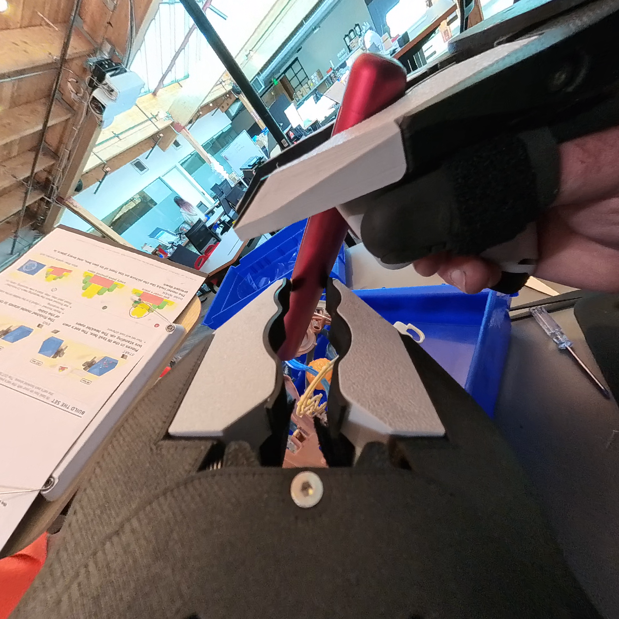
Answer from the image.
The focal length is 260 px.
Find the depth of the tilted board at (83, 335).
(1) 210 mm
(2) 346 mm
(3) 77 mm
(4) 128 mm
2

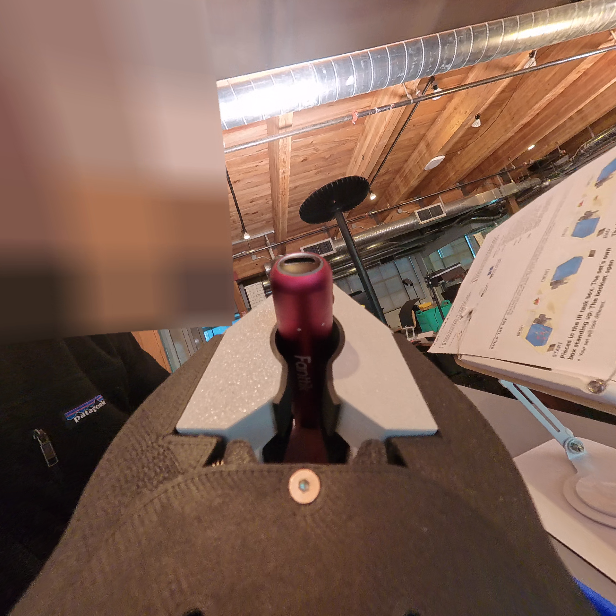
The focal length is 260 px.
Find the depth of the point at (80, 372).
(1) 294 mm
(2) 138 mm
1

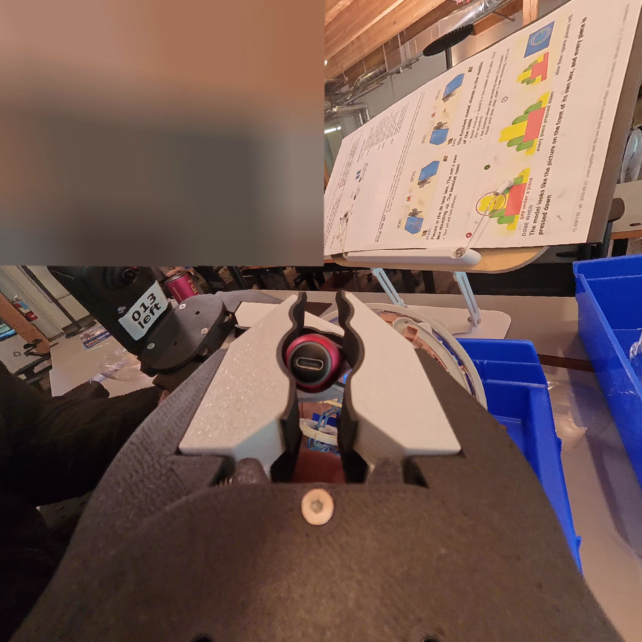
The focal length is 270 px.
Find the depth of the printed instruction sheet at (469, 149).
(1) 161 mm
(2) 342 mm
2

